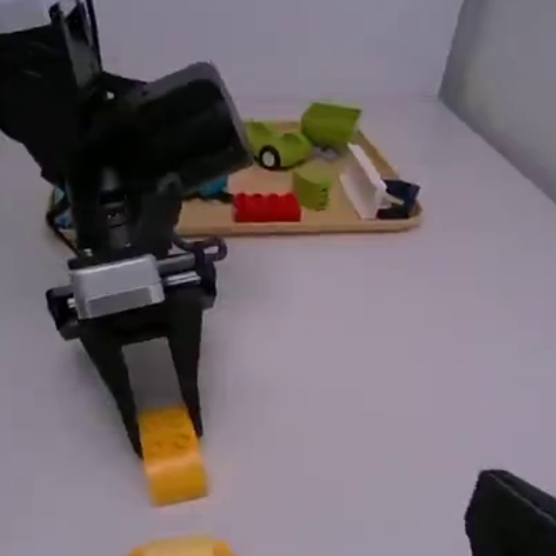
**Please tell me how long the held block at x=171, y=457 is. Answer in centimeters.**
5.5

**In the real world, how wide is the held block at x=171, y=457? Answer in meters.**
0.033

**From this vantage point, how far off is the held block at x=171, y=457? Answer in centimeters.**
30.2

